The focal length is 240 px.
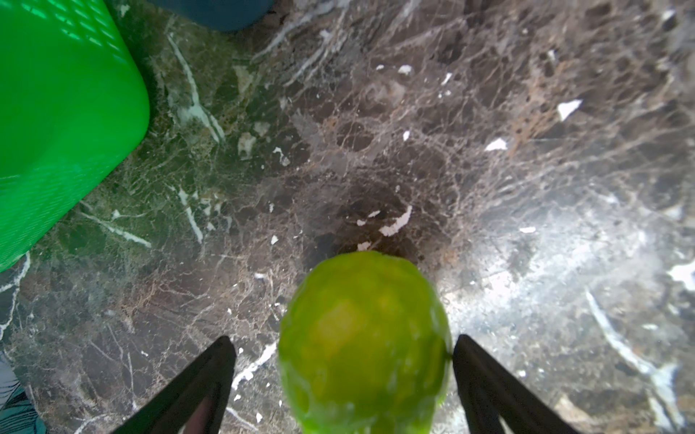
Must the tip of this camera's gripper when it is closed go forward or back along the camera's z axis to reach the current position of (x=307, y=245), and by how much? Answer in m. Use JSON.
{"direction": "forward", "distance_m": 0.058}

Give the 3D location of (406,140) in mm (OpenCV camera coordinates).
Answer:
(33, -33, 124)

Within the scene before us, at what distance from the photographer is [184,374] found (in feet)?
0.246

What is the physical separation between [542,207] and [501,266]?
32mm

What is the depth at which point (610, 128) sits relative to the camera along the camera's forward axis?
9.9cm

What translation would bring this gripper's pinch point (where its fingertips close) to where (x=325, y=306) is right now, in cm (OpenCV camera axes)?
(-0.6, -1.7, -0.4)

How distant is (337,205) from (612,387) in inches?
6.16

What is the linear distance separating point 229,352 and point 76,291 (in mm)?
270

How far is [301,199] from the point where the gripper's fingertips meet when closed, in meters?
0.081

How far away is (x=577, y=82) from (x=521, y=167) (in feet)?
0.118

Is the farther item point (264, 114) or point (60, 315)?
point (60, 315)

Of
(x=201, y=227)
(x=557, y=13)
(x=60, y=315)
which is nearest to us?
(x=557, y=13)

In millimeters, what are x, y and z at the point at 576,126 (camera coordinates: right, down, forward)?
(99, -33, 102)

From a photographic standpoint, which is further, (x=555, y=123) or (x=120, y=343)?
(x=120, y=343)

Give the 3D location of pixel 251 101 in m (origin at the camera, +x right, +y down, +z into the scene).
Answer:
(-0.054, -0.061, 0.146)

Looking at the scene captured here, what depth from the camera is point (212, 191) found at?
0.168 meters

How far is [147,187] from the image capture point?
18.5 cm

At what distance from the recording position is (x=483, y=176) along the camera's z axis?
4.57 inches

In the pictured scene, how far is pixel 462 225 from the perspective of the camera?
0.123 meters

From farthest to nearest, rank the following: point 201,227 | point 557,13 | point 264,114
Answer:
point 201,227
point 264,114
point 557,13

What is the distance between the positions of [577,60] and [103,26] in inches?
9.54

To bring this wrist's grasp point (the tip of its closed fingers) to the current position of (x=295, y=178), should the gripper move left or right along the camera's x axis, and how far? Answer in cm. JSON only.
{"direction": "left", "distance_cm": 2.8}

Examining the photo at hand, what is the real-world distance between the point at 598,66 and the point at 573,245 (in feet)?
0.229

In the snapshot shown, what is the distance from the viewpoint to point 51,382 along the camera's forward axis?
11.75 inches

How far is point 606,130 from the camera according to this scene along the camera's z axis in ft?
0.327

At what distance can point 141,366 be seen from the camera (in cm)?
23.4

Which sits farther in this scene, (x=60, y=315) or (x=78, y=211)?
(x=60, y=315)
